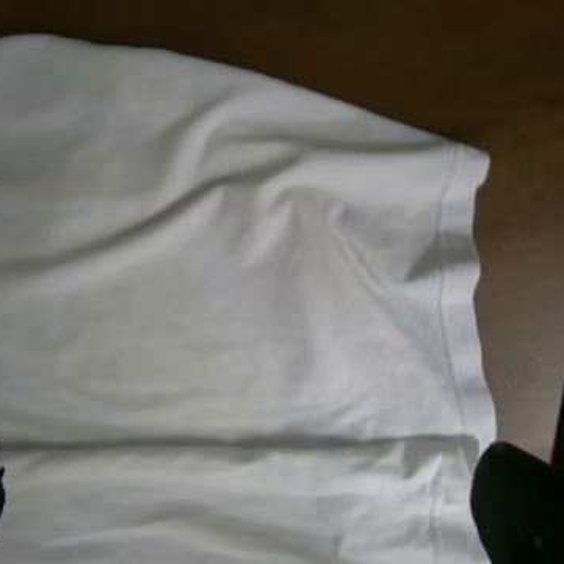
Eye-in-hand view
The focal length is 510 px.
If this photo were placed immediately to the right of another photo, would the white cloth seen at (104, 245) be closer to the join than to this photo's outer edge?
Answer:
yes
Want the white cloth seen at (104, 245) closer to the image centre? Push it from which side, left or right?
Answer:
left
